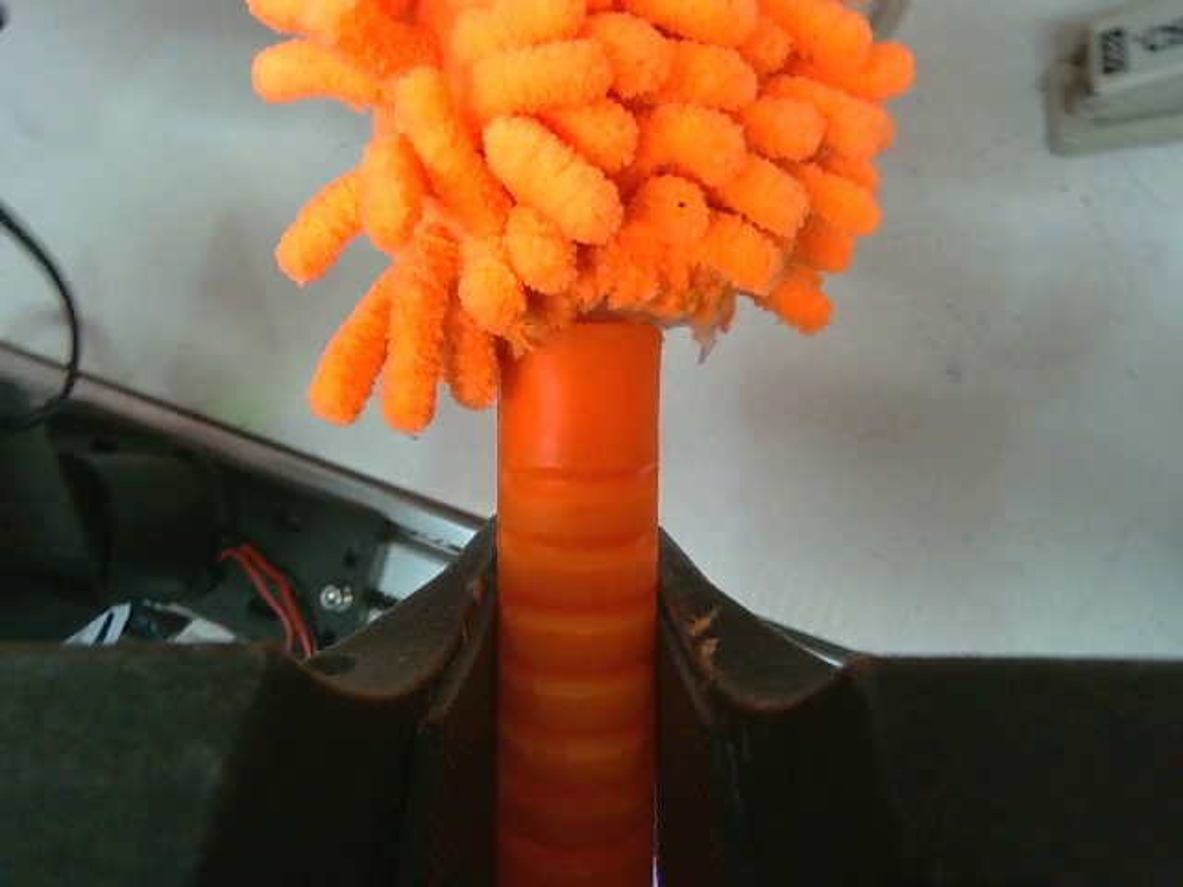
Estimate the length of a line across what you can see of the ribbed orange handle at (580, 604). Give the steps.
Physical size ≈ 2.2 cm
Endpoints: (500, 603), (656, 605)
Apparent size = sqrt((656 - 500)^2 + (605 - 603)^2) = 156 px
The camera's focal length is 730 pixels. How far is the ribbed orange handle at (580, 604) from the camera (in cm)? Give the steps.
Depth = focal length * physical size / apparent size = 730 * 2.2 / 156 = 10.3 cm
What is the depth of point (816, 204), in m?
0.102
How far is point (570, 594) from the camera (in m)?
0.100
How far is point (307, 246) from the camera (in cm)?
9.3
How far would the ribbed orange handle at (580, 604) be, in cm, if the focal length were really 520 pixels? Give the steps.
Depth = focal length * physical size / apparent size = 520 * 2.2 / 156 = 7.3 cm
